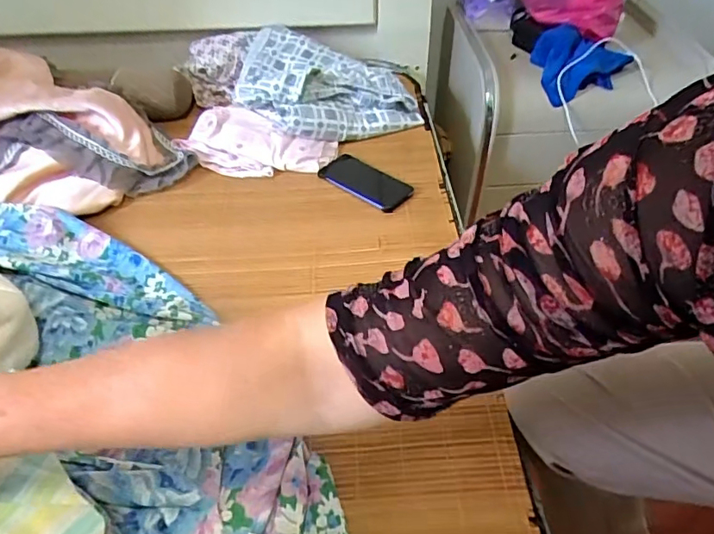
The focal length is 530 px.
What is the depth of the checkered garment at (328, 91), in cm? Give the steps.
Edges: (247, 50), (423, 123)
True size ≈ 37.6 cm
Apparent size = √((423 - 247)² + (123 - 50)²) = 191 px
Depth = focal length · true size / apparent size = 530 · 37.6 / 191 = 104.3 cm
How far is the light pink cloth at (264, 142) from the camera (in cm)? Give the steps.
Edges: (174, 140), (337, 154)
True size ≈ 29.5 cm
Apparent size = √((337 - 174)² + (154 - 140)²) = 164 px
Depth = focal length · true size / apparent size = 530 · 29.5 / 164 = 95.3 cm
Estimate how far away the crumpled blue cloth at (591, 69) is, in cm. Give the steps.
Edges: (542, 88), (633, 58)
True size ≈ 20.0 cm
Apparent size = √((633 - 542)² + (88 - 58)²) = 96 px
Depth = focal length · true size / apparent size = 530 · 20.0 / 96 = 110.4 cm
